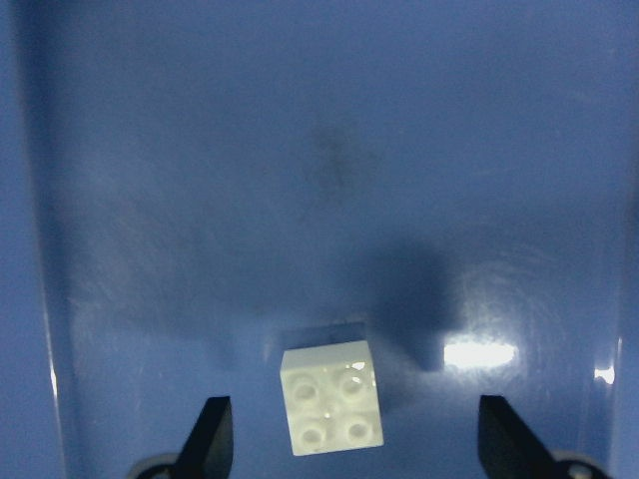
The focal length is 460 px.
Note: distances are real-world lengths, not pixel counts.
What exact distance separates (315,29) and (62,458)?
0.19 meters

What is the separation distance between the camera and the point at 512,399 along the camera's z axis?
0.18 meters

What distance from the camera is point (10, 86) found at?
0.524 ft

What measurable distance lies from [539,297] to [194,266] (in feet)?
0.43

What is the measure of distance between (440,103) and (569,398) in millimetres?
125

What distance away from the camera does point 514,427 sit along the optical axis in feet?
0.41

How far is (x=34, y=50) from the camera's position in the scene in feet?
0.53

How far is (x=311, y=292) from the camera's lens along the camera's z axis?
0.576 feet

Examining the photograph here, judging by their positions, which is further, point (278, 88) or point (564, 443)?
point (564, 443)

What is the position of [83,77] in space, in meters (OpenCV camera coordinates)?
(-0.084, -0.058, 0.163)

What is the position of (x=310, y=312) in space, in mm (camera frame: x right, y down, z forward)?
(-5, 27, 177)

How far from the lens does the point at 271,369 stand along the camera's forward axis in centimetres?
18.1

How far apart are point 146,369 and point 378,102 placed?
0.14 m

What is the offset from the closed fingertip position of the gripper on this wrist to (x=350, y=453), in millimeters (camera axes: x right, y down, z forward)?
(-1, 28, 27)

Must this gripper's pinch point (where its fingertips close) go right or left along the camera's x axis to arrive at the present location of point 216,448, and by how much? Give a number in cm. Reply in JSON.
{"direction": "left", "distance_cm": 4.1}

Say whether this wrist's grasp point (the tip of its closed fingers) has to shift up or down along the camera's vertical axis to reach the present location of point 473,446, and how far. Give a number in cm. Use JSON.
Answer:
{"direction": "down", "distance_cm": 2.5}

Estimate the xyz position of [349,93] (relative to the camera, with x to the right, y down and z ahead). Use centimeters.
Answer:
(1.0, -5.3, 16.4)

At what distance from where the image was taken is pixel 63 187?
169 millimetres

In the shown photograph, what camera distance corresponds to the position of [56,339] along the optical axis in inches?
7.00

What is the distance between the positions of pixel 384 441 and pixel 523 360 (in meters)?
0.06

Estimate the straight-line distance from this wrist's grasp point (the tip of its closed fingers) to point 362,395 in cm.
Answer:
0.4

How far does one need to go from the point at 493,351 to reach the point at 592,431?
54mm

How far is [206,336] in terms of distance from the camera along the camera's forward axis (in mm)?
179

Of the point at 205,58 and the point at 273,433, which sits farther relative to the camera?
the point at 273,433
